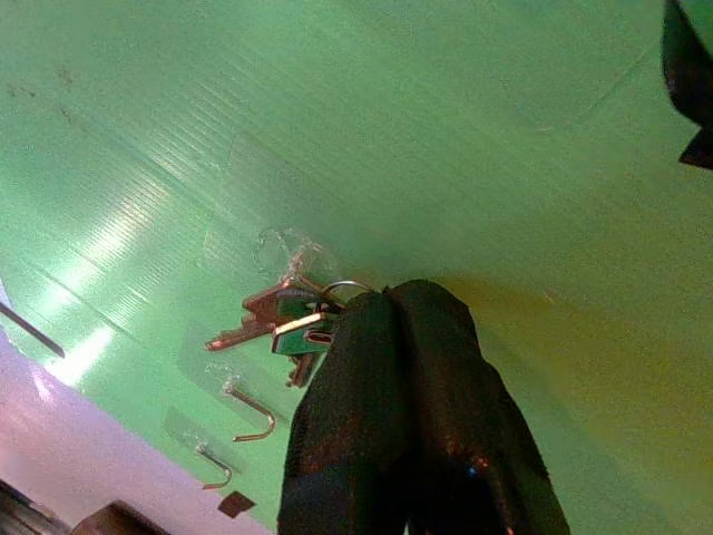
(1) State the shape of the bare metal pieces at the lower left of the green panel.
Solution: Curved, like a letter J
(2) How far does the camera sit from the surface at (x=230, y=440) (cm)? Tell me briefly.
Solution: Approximately 23.3 centimetres.
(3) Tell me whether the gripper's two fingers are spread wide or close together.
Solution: The two fingers are close together.
(4) What's the camera depth reading for the keys at (x=284, y=318) (cm)? Answer in a sentence.
Solution: The keys at (x=284, y=318) sit about 12.2 centimetres away.
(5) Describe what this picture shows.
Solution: A dark two-fingered gripper is at a bunch of keys on a ring, in front of a green ribbed panel with small metal hooks stuck to it.
(6) Estimate how far from the lens the surface at (x=527, y=359) is. Answer in cm. Tell me briefly.
Solution: Looks like 10.2 centimetres.
(7) Is the surface at (x=603, y=110) more distant from the camera than 10 centimetres?
Solution: No.
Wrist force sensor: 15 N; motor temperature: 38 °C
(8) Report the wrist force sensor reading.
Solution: The wrist force sensor reads 15 N.
